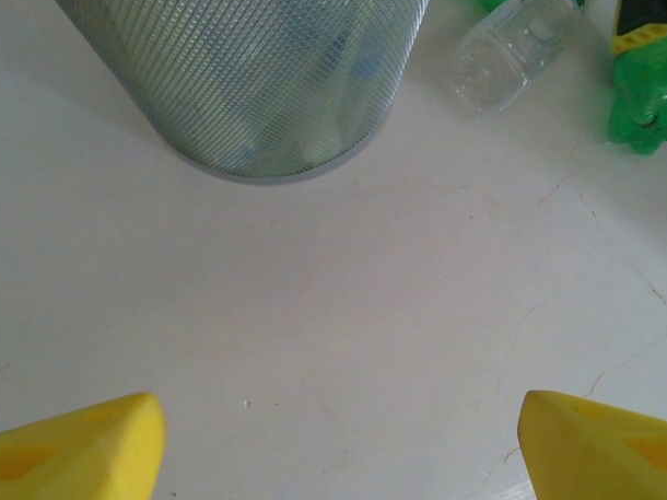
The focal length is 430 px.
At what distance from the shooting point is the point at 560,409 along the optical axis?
3.09 inches

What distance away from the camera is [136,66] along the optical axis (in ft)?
0.711

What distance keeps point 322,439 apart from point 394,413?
0.168ft

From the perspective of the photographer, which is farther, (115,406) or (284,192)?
(284,192)

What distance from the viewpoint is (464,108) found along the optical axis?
0.362 m

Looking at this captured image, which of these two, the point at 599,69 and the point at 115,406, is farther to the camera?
the point at 599,69

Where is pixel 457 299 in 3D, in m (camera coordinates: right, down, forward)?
(0.090, 0.036, 0.313)

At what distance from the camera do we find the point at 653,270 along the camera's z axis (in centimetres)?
32.4

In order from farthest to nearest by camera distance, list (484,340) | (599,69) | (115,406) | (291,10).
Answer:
(599,69), (484,340), (291,10), (115,406)

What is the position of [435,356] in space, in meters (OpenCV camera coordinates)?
(0.072, 0.074, 0.300)

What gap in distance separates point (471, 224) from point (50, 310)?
314 mm

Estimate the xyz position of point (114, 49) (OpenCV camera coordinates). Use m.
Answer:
(-0.108, -0.099, 0.212)

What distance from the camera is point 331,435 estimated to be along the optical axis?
0.926ft

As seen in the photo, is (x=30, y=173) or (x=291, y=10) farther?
(x=30, y=173)

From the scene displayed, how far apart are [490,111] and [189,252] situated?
10.60 inches

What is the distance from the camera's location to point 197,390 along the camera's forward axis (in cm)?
28.8

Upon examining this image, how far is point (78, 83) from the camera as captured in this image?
0.357 meters

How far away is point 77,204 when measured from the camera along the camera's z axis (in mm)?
325

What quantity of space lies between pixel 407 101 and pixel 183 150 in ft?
0.610

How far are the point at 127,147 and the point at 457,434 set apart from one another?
326mm

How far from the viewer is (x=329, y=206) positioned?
1.087 feet

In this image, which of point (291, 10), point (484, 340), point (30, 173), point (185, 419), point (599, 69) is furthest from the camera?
point (599, 69)

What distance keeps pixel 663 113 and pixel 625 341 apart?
0.170m
